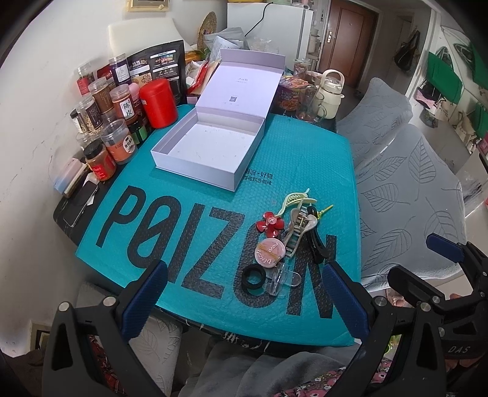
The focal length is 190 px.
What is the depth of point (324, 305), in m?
0.28
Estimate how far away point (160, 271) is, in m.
0.10
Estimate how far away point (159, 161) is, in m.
0.42
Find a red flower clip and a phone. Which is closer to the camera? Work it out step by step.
Red flower clip: at (271, 225), depth ~ 34.5 cm
Phone: at (87, 193), depth ~ 39.7 cm
Depths: 34.5 < 39.7
Closer: red flower clip
